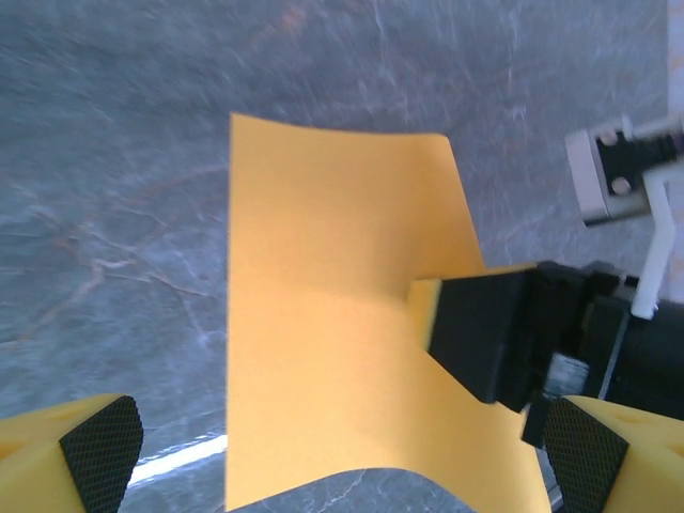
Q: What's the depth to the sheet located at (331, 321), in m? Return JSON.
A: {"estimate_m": 0.228}
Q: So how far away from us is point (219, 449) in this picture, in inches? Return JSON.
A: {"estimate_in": 7.7}
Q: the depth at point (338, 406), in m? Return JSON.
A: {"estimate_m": 0.234}
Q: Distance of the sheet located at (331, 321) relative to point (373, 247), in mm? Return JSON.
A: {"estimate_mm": 50}
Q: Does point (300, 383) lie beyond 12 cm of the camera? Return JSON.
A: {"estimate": true}
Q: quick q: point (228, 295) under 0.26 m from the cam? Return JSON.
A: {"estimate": true}
